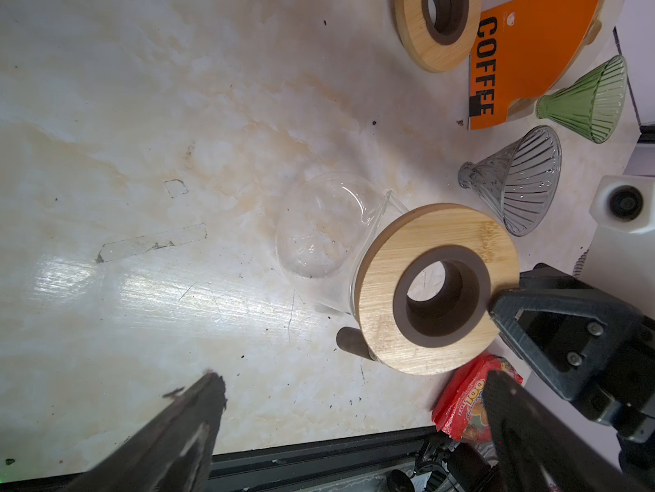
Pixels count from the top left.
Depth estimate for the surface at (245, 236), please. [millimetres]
243 mm
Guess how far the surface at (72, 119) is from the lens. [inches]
7.0 in
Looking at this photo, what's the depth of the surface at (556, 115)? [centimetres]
34.6 cm
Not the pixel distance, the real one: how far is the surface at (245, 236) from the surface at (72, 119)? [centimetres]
12.4 cm
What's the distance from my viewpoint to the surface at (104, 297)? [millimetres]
213 mm
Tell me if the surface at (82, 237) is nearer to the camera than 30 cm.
yes
